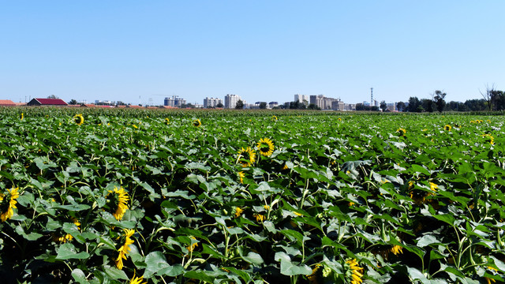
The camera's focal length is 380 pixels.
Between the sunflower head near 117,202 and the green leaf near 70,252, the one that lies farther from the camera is the sunflower head.
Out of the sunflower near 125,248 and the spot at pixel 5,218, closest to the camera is the sunflower near 125,248.
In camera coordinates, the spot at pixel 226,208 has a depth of 2.3 m.
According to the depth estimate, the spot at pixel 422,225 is 2.6 m from the camera.
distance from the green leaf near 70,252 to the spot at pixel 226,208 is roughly 0.9 m
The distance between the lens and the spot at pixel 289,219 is 2.3 m.
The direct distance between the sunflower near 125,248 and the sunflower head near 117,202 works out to 0.5 m.
